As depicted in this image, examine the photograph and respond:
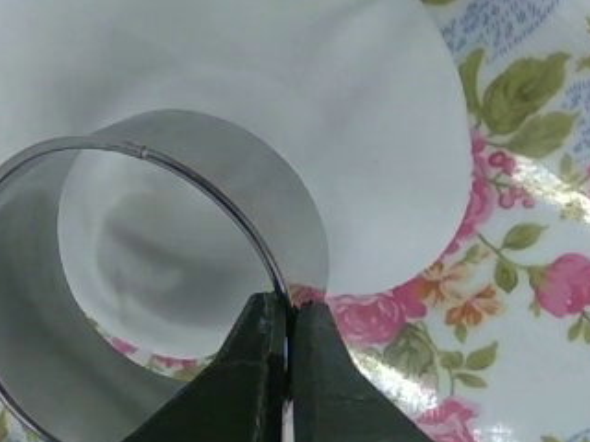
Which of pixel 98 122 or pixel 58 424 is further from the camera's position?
pixel 98 122

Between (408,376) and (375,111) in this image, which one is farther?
(408,376)

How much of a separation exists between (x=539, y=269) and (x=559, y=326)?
15mm

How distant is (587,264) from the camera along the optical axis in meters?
0.18

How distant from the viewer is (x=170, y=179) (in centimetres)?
17.9

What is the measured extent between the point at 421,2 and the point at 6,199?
0.312 ft

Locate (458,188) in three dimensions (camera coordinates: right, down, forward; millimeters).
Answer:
(37, -7, 181)

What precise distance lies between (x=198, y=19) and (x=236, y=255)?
0.177ft

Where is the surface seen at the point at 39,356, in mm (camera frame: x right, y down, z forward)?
(-56, 30, 174)

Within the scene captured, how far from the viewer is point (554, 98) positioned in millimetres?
174

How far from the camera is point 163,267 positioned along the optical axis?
191 millimetres

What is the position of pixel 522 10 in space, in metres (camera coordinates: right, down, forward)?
(0.049, -0.045, 0.170)

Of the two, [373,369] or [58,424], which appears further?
[373,369]

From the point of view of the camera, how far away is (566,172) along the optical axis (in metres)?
0.18

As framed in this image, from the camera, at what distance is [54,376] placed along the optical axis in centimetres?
17.4

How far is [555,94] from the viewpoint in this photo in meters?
0.17

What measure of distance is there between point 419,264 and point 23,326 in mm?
90

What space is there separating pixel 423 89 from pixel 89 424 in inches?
4.06

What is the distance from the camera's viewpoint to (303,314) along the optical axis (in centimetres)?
13.0

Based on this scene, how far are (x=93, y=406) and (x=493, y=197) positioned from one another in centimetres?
10.2

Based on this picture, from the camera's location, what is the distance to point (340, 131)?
0.592 ft
